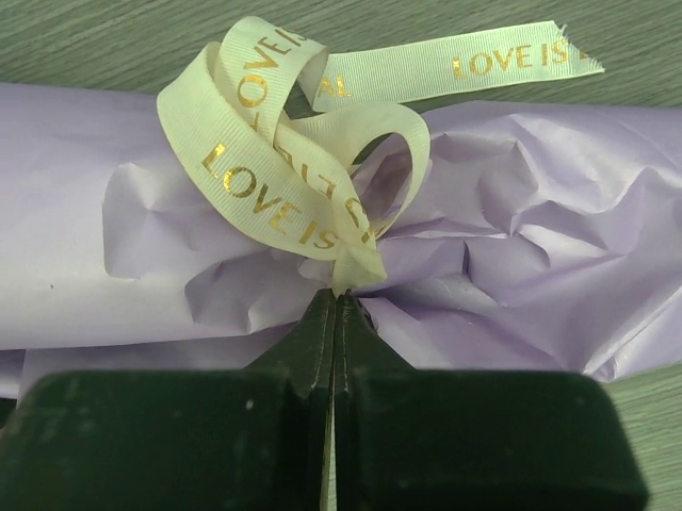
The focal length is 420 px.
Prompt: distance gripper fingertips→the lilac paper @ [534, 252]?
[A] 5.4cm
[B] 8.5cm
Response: B

